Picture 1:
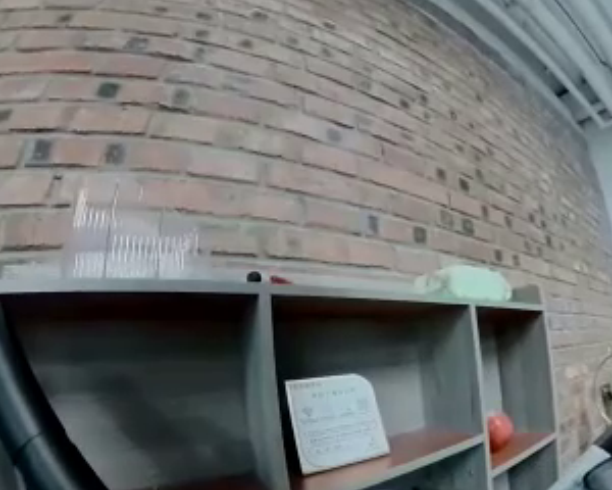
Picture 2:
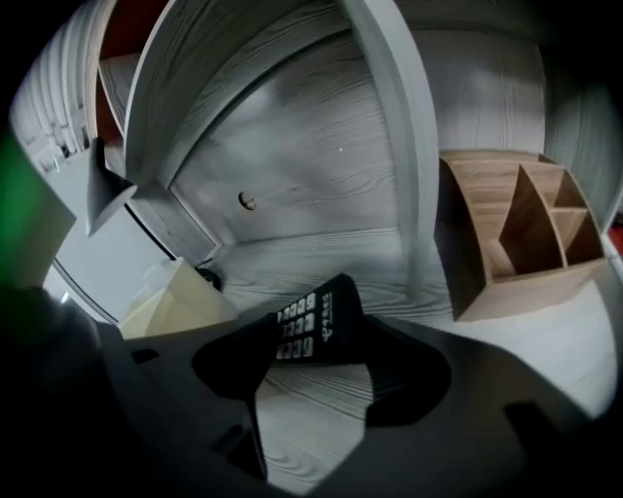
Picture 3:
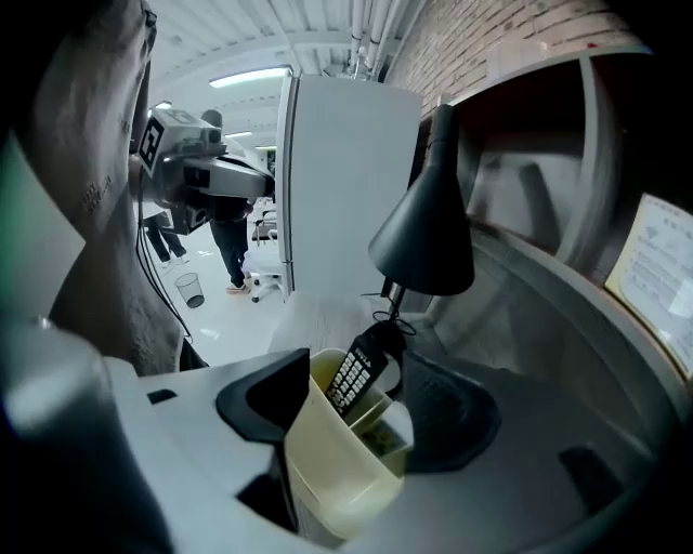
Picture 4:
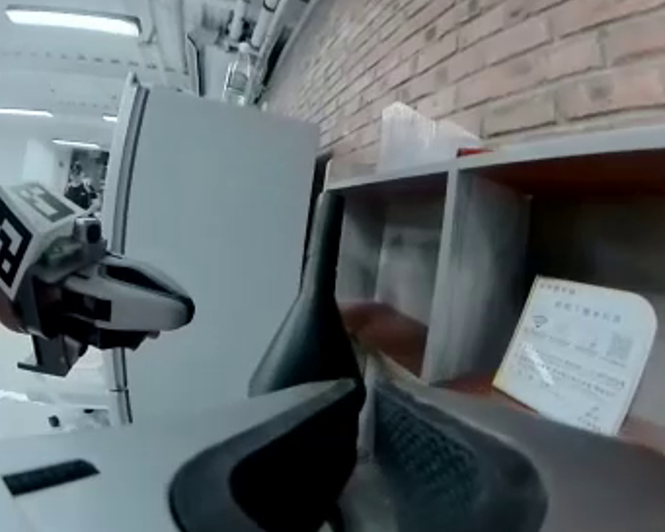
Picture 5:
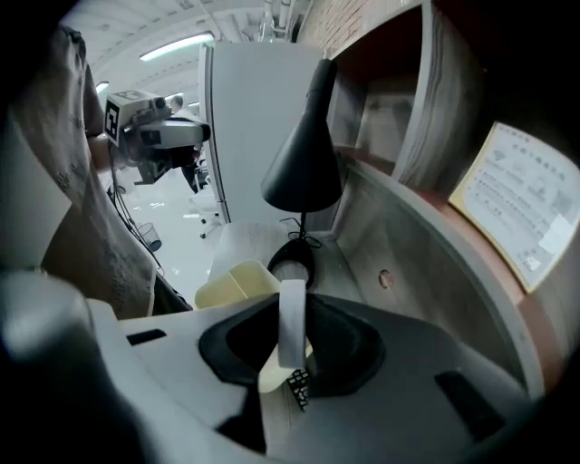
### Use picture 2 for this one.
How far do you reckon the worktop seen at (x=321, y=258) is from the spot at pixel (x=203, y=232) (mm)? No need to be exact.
around 481 millimetres

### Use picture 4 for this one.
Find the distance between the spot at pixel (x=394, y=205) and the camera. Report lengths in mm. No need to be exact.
around 547 millimetres

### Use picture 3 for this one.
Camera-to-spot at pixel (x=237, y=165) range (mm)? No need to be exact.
around 130 millimetres

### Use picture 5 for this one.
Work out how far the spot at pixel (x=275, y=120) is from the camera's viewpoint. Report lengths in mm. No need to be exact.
around 543 millimetres

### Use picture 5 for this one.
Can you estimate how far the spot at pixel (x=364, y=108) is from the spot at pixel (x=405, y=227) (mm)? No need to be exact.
around 345 millimetres

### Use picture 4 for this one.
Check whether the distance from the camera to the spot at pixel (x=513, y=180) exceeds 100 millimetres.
yes

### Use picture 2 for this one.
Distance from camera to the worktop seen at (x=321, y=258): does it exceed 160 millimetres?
yes

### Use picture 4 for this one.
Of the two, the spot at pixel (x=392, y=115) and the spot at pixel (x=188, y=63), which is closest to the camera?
the spot at pixel (x=392, y=115)

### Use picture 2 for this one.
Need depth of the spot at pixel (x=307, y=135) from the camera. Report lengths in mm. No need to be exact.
around 176 millimetres

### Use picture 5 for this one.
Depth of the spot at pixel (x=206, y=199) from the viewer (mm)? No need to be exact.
around 1164 millimetres

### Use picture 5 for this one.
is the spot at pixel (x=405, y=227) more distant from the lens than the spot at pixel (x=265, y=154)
no

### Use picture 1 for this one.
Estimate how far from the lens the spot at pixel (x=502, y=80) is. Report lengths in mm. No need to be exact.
around 1133 millimetres

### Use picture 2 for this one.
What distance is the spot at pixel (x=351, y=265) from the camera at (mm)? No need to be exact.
around 216 millimetres

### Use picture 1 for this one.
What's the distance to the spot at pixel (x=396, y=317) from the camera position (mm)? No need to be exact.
around 491 millimetres

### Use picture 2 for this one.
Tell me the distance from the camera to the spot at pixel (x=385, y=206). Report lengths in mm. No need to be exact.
around 219 millimetres

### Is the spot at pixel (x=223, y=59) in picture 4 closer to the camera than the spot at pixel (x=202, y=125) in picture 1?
no

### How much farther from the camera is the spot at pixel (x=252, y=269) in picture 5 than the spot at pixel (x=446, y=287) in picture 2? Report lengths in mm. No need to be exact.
155 millimetres

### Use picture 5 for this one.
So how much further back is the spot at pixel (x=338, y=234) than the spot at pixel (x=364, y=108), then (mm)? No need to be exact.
around 238 millimetres

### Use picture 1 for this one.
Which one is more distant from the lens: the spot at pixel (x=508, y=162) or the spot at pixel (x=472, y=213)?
the spot at pixel (x=508, y=162)

